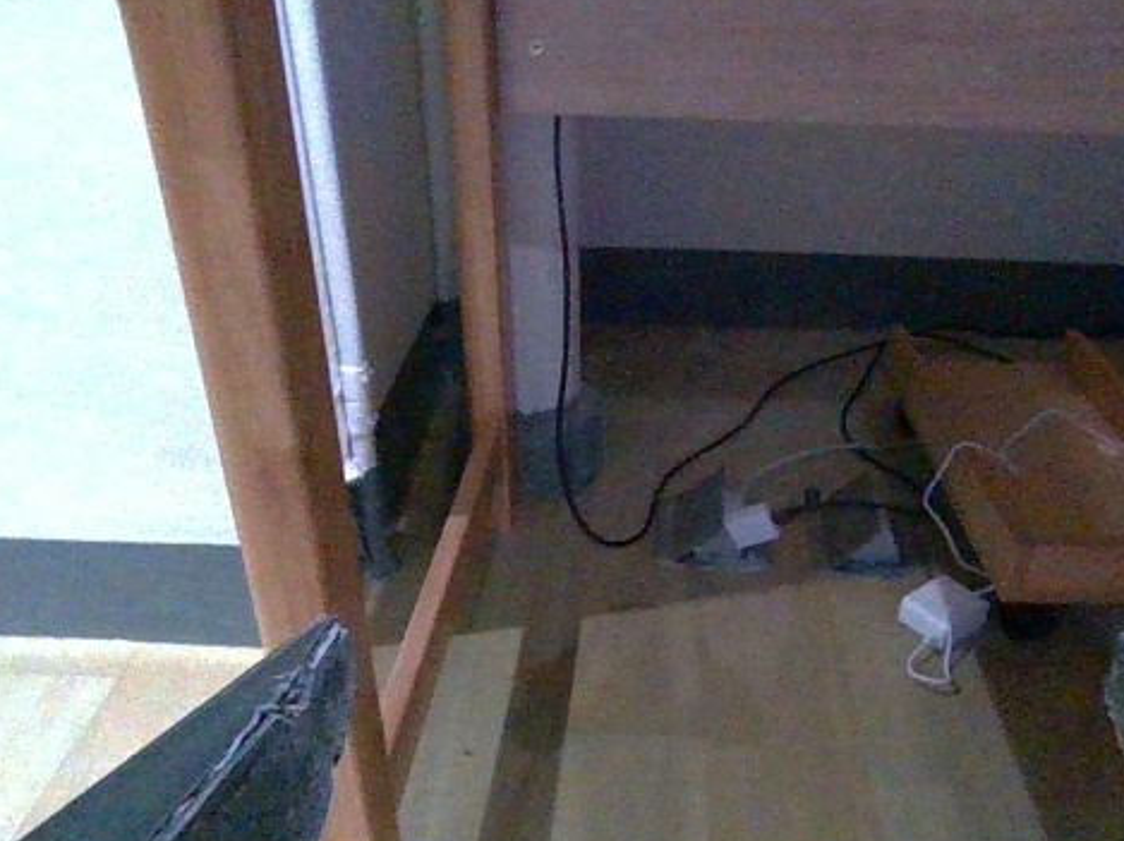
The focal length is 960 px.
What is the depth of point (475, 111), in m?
0.799
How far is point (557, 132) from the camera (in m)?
0.857
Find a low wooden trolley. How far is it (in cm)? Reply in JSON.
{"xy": [1077, 485], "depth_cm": 91.6}
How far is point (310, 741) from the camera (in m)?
0.091
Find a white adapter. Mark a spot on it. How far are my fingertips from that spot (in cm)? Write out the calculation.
Where the fingertips would meet: at (727, 663), depth: about 10.2 cm
White adapter: at (945, 609), depth: about 87.6 cm
Forward = object depth - fingertip depth = 87.6 - 10.2 = 77.4 cm
Right of the fingertips: about 26.8 cm
Down from the fingertips: about 11.5 cm
Total distance = sqrt(forward^2 + right^2 + down^2) = sqrt(77.4^2 + 26.8^2 + 11.5^2) = 82.7 cm
